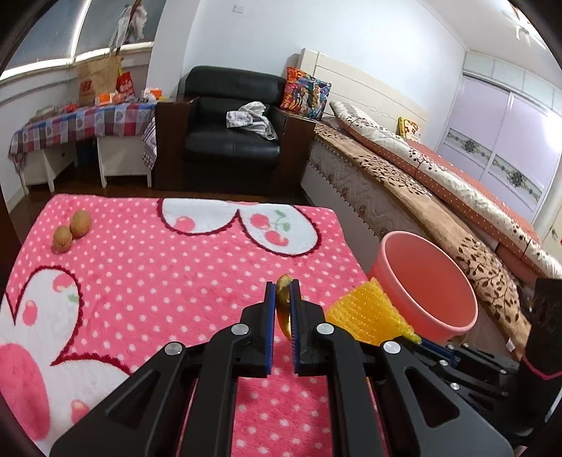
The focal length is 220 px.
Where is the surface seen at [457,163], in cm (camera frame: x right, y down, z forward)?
(237.9, -92.3, 210.0)

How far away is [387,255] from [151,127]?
46.49 inches

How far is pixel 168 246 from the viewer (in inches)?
9.54

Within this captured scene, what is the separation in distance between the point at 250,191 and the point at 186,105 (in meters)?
0.645

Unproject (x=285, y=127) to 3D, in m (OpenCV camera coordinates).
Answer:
(0.019, -0.582, 1.105)

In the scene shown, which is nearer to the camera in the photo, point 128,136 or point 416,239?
point 416,239

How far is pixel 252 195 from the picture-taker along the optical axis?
1.325 m

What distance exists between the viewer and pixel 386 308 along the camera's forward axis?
15.4 cm

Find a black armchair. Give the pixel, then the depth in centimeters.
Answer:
[232, 133], 114.0 centimeters

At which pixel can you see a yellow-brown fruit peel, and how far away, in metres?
(283, 302), 0.113 metres

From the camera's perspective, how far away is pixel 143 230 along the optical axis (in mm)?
247

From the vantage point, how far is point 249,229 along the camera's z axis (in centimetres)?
30.8

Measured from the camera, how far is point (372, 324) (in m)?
0.151

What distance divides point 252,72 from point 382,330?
1780mm

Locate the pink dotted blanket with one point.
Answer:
[158, 281]

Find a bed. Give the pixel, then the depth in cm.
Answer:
(422,182), 80.0 cm

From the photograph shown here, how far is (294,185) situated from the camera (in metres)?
1.359

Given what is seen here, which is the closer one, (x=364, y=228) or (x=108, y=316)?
(x=108, y=316)

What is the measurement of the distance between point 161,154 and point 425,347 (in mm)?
1266

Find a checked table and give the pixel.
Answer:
(81, 122)

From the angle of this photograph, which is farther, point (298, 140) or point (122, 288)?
point (298, 140)

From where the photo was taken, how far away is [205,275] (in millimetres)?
229
